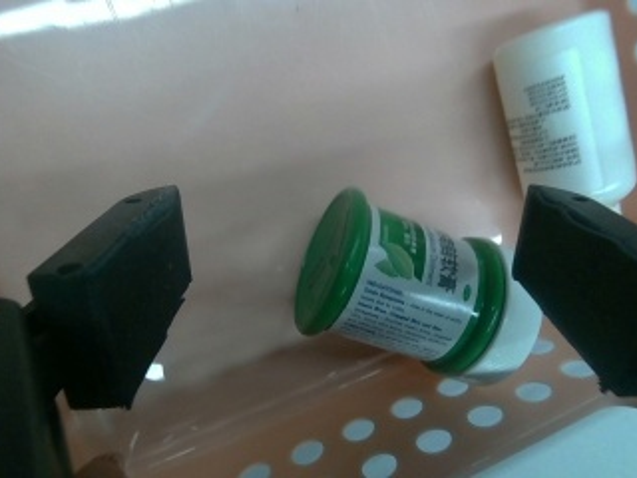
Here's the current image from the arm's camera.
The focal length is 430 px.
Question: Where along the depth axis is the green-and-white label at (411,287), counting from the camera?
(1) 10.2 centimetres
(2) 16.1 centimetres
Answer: 1

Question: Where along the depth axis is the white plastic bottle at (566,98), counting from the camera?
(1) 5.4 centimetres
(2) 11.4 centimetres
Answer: 2

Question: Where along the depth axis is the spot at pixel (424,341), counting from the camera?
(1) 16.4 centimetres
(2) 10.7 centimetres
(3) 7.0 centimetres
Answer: 2

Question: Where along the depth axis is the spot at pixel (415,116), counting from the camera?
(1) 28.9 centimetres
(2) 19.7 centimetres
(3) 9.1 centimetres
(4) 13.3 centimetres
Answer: 4

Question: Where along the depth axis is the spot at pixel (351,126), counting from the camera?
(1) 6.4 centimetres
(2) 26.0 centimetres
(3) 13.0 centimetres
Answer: 3

